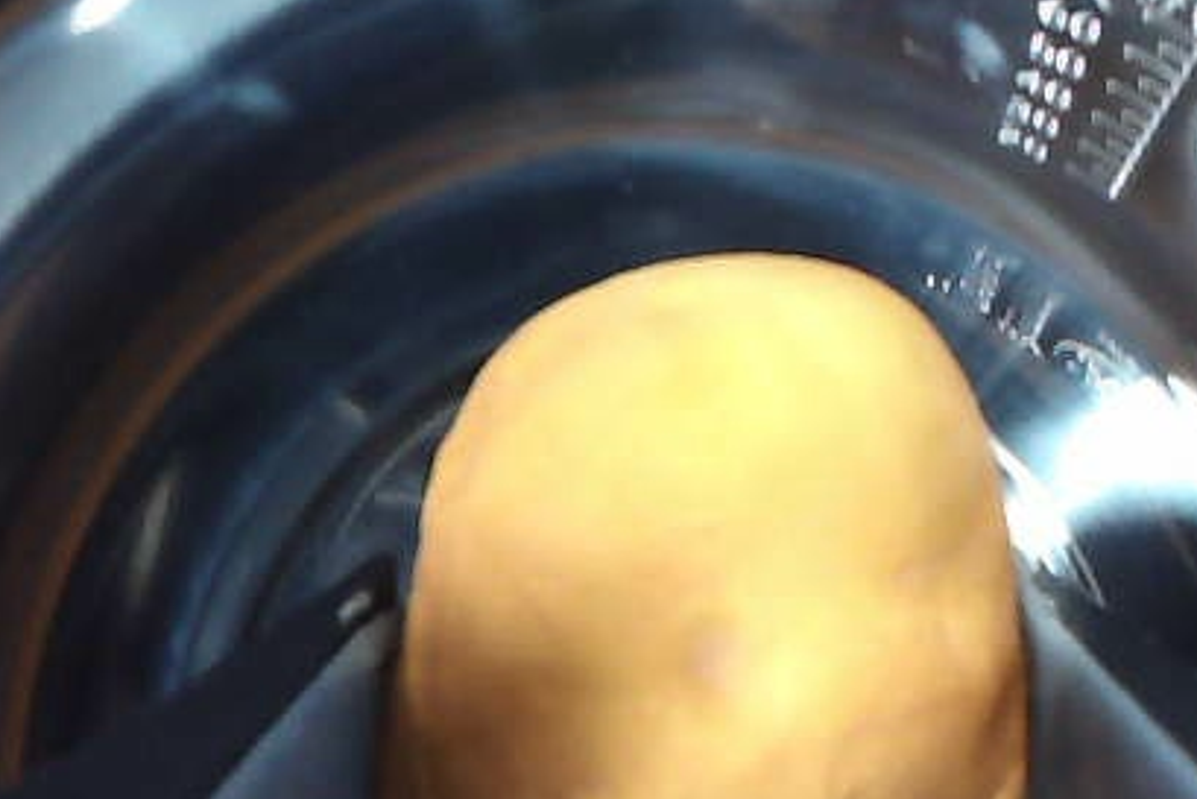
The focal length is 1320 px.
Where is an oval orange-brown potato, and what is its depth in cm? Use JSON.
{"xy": [709, 689], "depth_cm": 9.1}
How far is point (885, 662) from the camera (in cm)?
9.5
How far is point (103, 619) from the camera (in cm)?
18.5
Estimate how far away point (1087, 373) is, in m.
0.171
